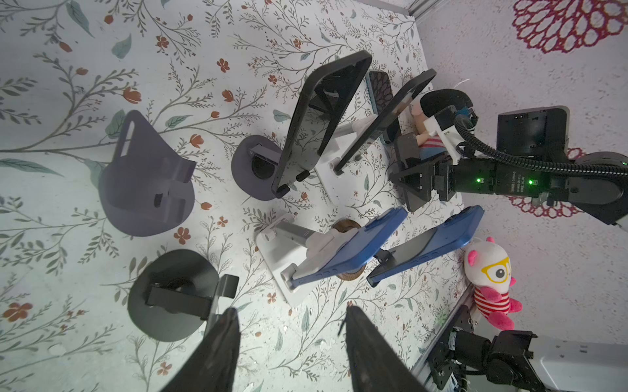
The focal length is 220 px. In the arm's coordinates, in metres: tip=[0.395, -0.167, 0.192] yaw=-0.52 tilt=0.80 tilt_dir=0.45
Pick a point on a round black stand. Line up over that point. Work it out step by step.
Round black stand: pixel (170, 298)
Spot straight below the gripper: (209, 266)
Offset right in the picture ≈ -0.039 m
Offset up in the picture ≈ -0.021 m
Picture right, in the arm's axes = (cos(yaw), sin(yaw)) = (cos(-0.52), sin(-0.52)) = (0.868, -0.497)
Picture up, in the arm's axes = (-sin(yaw), cos(yaw)) = (0.497, 0.868)
Move = offset right · picture right + offset up · picture up = -0.039 · (0.868, -0.497) + (-0.021) · (0.497, 0.868) = (-0.044, 0.001) m
Target = tip + move = (0.395, -0.167) + (-0.044, 0.001) = (0.351, -0.166) m
Length of the move = √((-0.044)² + 0.001²) = 0.044 m
Lined up to begin with (within 0.02 m)? 0.044 ≥ 0.02, so no
